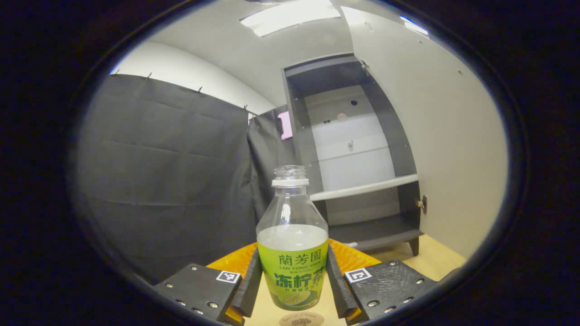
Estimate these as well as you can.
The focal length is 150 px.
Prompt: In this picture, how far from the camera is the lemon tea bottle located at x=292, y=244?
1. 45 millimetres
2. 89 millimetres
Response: 2

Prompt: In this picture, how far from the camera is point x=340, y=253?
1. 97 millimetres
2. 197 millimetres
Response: 1

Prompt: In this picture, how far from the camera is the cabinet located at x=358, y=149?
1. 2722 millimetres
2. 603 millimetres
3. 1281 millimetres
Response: 2

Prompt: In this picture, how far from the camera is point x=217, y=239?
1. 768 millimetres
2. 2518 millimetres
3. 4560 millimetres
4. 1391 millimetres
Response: 1

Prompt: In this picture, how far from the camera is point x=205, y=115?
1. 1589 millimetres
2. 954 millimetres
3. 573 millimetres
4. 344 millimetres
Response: 2

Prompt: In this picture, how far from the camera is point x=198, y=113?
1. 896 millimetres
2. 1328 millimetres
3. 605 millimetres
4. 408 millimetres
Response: 1

